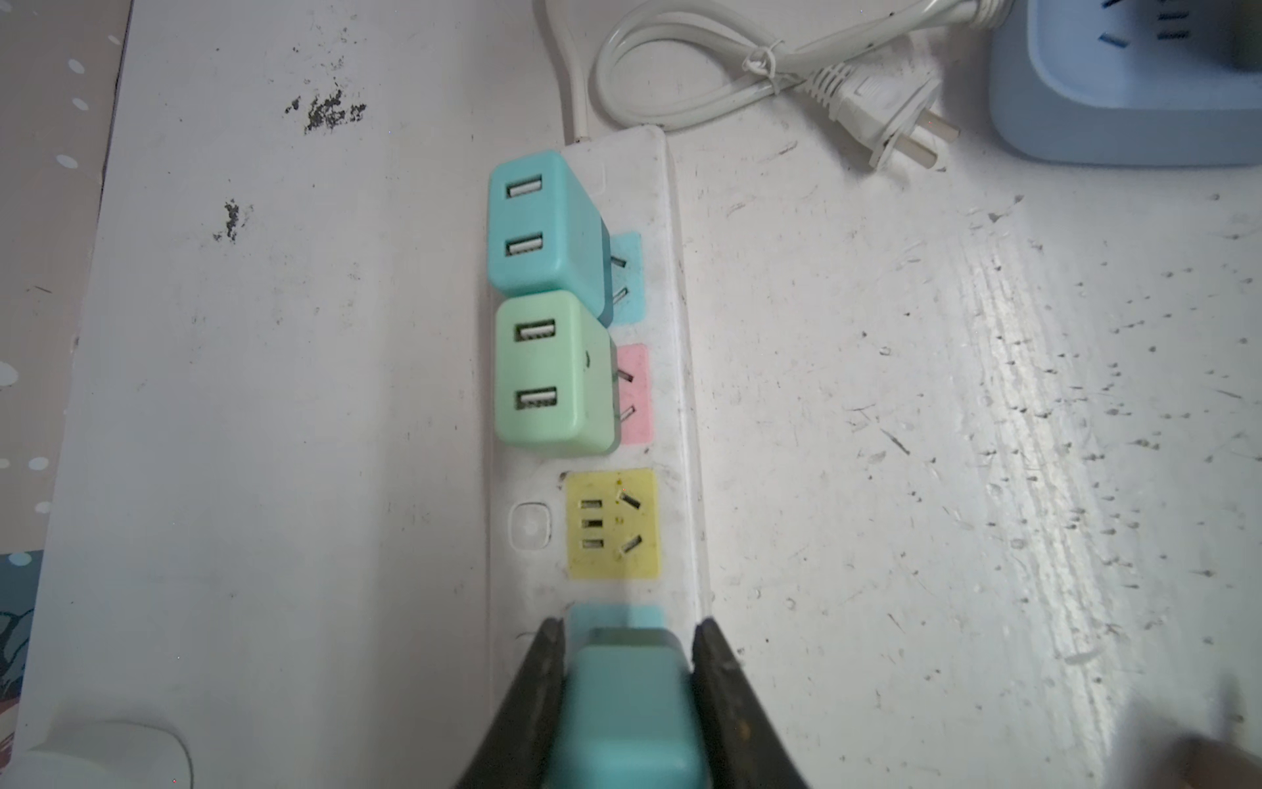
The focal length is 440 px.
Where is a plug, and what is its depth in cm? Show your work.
Location: (545, 225)
Endpoints: (550, 151), (550, 290)
Span in the image = 290 - 151 = 139 px
Real span ≈ 4.0 cm
Depth = focal length * real span / span in the image = 440 * 4.0 / 139 = 12.7 cm
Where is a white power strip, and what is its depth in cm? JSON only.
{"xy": [620, 166], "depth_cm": 17.8}
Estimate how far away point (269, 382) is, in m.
0.253
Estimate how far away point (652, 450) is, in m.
0.156
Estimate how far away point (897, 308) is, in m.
0.168
